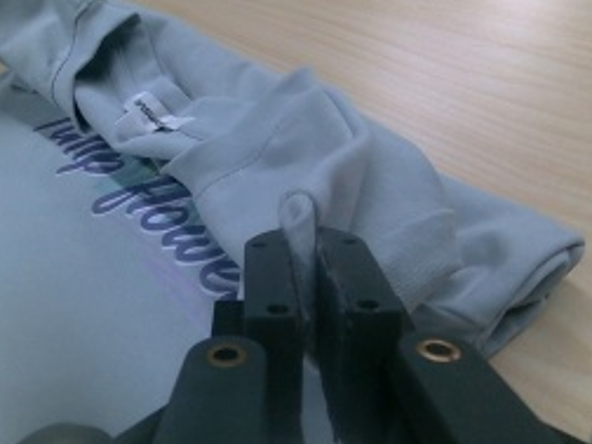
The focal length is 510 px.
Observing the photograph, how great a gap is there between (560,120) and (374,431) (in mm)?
216

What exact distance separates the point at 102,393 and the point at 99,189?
0.358ft

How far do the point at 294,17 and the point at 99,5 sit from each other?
14.4 cm

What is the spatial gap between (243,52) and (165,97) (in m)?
0.095

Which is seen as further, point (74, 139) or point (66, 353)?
point (74, 139)

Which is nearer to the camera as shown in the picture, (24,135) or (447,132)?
(447,132)

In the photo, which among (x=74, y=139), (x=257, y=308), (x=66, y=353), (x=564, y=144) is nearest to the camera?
(x=257, y=308)

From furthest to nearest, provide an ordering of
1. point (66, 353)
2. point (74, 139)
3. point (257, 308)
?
point (74, 139), point (66, 353), point (257, 308)

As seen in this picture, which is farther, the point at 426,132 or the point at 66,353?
the point at 426,132

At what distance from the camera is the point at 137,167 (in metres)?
0.247

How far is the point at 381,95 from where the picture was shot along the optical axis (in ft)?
0.908

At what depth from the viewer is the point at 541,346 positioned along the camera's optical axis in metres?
0.167

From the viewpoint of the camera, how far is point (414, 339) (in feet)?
0.248

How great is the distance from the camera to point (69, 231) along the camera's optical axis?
0.721ft

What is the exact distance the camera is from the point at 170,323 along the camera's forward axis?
0.594 feet

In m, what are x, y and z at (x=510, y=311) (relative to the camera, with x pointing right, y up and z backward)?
(0.070, -0.029, -0.172)

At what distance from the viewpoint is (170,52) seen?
0.839 feet

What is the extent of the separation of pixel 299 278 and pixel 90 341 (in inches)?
4.29

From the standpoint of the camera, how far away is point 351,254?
96 millimetres

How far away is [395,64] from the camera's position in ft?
0.981

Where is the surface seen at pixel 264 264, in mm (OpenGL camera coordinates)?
(-6, -8, -96)

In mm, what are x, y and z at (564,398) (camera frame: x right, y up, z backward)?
(79, -52, -154)
